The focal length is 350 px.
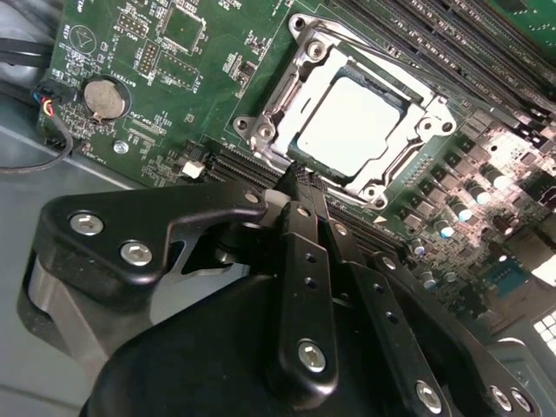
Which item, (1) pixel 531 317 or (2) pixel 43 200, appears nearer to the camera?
(2) pixel 43 200

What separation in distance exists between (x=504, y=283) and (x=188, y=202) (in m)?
0.231

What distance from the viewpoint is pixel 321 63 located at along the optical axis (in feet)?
0.529

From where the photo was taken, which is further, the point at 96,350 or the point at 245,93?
the point at 245,93

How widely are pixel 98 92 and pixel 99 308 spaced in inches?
5.45

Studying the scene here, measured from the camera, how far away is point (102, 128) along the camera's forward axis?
18.6cm

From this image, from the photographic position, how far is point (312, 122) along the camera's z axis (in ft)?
0.573

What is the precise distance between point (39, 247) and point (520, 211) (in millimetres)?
244

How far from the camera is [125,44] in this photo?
163 millimetres

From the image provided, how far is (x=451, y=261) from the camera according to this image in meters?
0.232

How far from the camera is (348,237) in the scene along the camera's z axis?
0.122 metres

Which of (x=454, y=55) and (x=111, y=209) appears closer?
(x=111, y=209)

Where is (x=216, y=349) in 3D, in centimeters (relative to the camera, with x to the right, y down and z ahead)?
(-1.1, 2.7, 6.4)

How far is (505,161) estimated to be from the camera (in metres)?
0.193

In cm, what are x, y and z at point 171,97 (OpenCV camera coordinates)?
(-5.4, -5.6, 17.7)

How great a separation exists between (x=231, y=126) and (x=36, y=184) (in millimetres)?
100

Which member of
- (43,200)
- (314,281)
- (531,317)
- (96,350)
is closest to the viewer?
(96,350)

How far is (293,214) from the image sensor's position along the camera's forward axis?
0.114 meters

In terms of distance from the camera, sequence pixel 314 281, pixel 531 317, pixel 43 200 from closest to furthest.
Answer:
pixel 314 281
pixel 43 200
pixel 531 317

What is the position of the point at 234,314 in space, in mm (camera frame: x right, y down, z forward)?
(-9, 23, 73)

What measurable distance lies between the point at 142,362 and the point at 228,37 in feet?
0.489

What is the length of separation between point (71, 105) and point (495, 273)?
0.922ft

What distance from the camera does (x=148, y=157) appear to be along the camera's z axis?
19.5 cm
